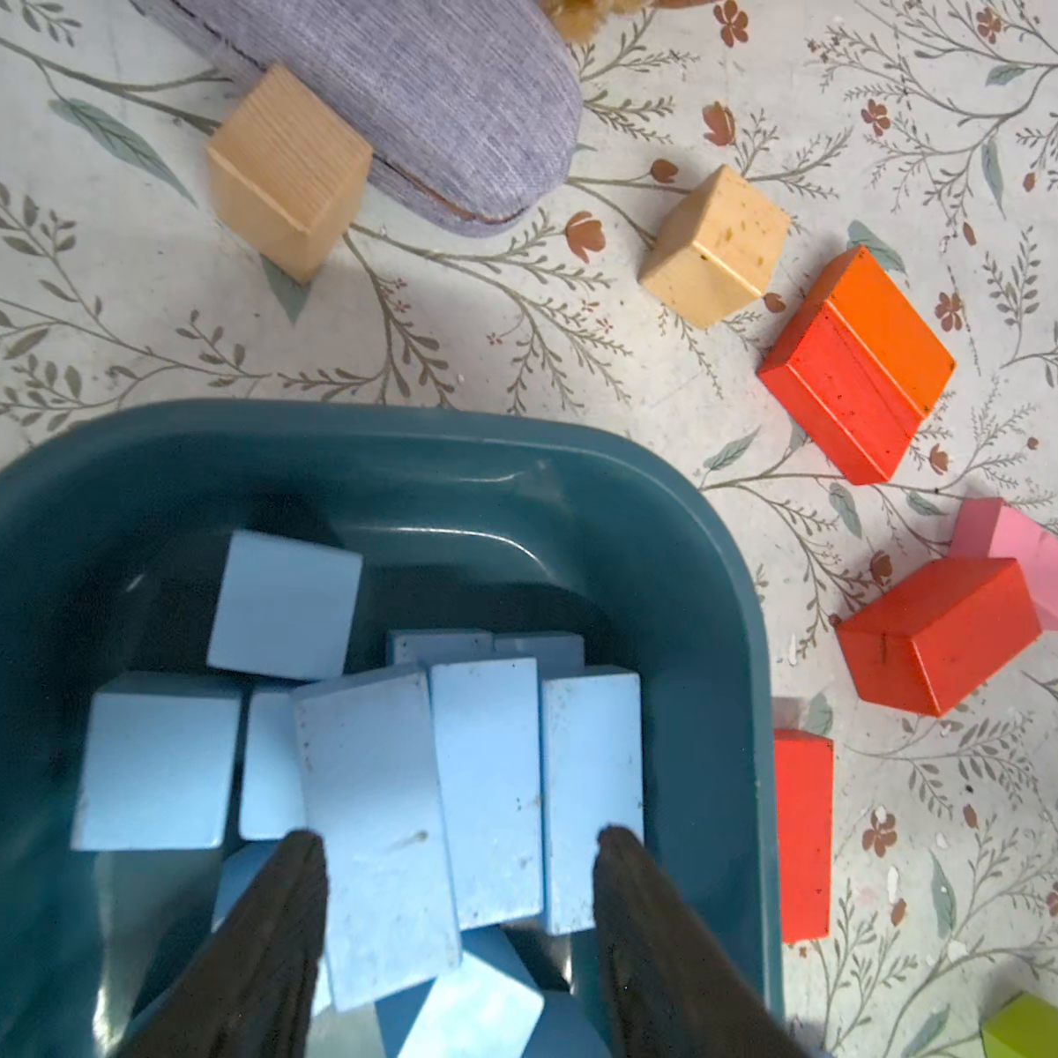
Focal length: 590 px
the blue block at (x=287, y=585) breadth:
0.029 m.
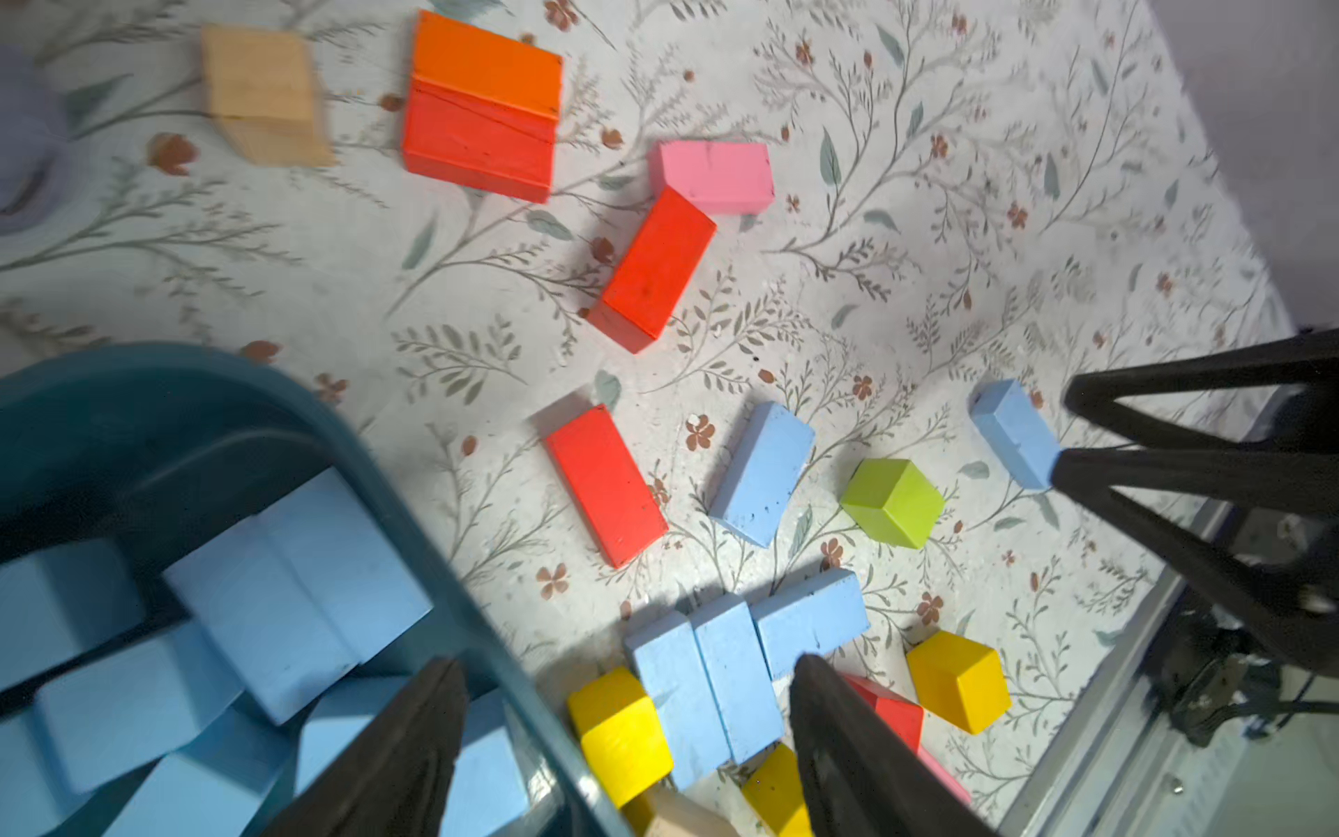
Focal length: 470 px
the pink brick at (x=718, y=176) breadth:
0.032 m.
